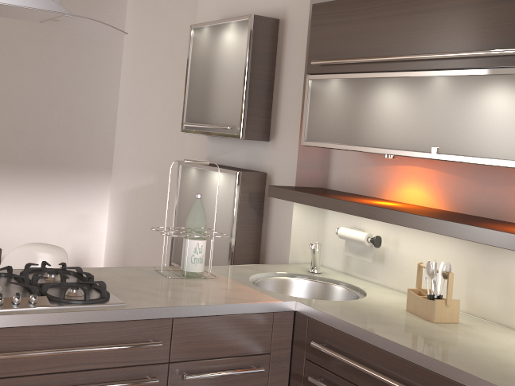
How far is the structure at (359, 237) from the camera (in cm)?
295.7
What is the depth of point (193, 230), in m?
2.705
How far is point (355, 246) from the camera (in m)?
2.930
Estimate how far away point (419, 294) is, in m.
2.398
